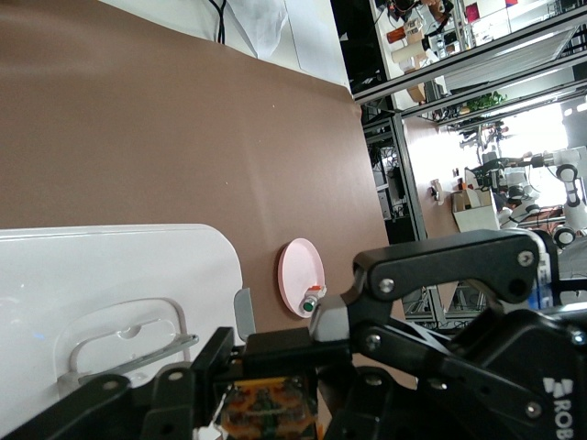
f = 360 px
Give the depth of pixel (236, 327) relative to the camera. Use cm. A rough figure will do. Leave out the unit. 43
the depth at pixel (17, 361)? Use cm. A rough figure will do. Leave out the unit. 25
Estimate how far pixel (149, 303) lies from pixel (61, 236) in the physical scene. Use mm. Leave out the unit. 101
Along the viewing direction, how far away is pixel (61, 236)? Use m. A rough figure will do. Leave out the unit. 0.29
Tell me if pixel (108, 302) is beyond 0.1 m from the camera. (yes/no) Yes.
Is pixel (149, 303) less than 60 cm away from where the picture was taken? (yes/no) Yes.
